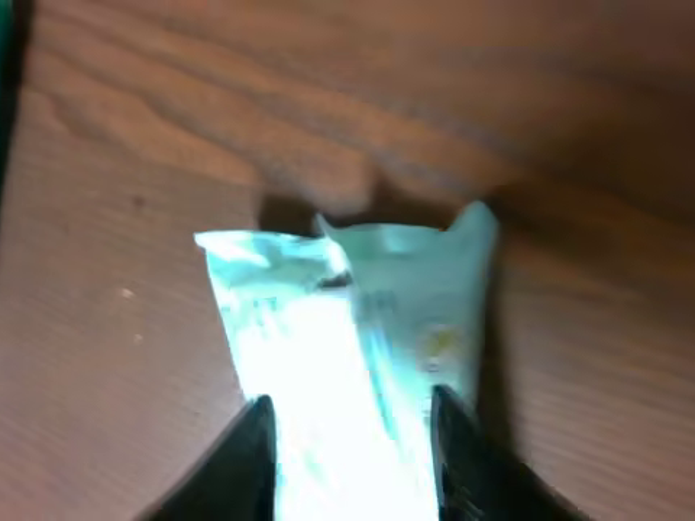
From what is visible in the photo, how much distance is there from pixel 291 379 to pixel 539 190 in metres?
0.09

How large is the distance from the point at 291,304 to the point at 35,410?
0.15 m

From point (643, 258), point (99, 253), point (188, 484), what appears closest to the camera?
point (188, 484)

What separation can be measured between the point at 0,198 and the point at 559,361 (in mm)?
218

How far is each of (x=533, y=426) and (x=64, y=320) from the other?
179 mm

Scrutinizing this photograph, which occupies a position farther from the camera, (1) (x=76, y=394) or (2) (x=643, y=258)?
(1) (x=76, y=394)

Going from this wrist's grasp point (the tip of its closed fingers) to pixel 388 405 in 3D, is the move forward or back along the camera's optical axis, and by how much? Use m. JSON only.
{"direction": "forward", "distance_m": 0.022}

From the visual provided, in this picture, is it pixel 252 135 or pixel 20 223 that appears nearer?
pixel 252 135

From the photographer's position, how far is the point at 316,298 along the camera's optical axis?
118 mm

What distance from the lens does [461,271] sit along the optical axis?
11.6 centimetres

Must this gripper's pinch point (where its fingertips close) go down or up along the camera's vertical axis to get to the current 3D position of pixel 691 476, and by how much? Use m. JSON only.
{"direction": "down", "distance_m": 0.023}

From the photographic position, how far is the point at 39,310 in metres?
0.19

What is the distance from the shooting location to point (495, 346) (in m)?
0.14

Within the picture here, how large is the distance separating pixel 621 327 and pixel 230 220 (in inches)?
4.80

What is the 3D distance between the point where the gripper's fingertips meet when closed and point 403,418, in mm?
26

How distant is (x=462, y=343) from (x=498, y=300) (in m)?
0.03

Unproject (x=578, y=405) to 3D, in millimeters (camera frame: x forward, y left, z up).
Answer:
(132, -65, -41)

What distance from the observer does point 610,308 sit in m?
0.13

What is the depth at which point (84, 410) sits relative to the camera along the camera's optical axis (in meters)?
0.19

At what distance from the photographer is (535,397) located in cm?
13.5

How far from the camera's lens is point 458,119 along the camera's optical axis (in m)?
0.13

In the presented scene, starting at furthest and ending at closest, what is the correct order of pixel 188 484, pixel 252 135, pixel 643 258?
pixel 252 135
pixel 643 258
pixel 188 484

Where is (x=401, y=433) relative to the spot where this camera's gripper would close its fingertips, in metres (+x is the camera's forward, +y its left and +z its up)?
(0.022, -0.015, -0.009)

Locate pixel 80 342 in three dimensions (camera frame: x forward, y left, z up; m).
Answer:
(0.188, 0.108, -0.033)

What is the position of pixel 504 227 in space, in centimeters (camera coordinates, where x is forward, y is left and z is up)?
(13.2, -4.4, 0.9)

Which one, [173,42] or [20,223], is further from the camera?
[20,223]

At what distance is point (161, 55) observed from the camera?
159mm
